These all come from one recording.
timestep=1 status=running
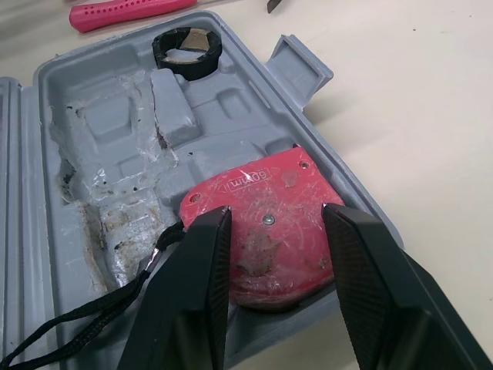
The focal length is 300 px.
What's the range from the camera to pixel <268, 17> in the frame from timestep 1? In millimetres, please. 244 mm
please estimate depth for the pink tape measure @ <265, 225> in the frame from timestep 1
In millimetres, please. 104 mm
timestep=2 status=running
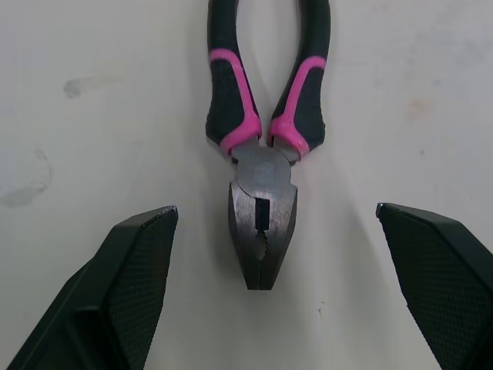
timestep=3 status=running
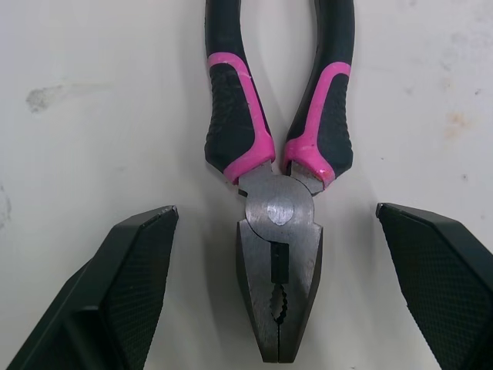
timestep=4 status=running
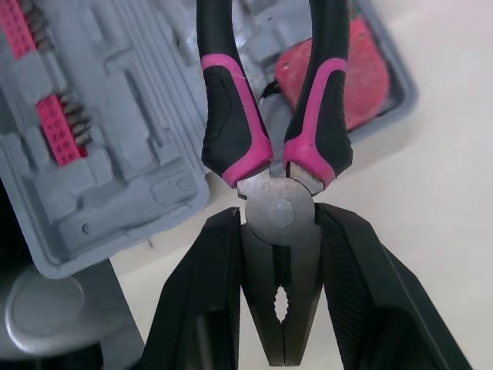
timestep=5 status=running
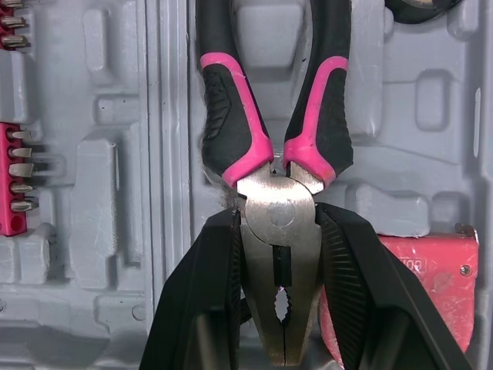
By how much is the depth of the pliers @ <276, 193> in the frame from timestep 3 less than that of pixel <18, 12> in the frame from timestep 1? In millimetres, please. 205 mm
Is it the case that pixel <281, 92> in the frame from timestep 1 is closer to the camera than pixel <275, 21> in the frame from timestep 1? yes
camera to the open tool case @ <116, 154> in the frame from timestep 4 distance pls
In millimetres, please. 193 mm
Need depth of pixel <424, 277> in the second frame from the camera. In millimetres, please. 76 mm
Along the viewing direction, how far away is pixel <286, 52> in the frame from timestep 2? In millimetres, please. 147 mm
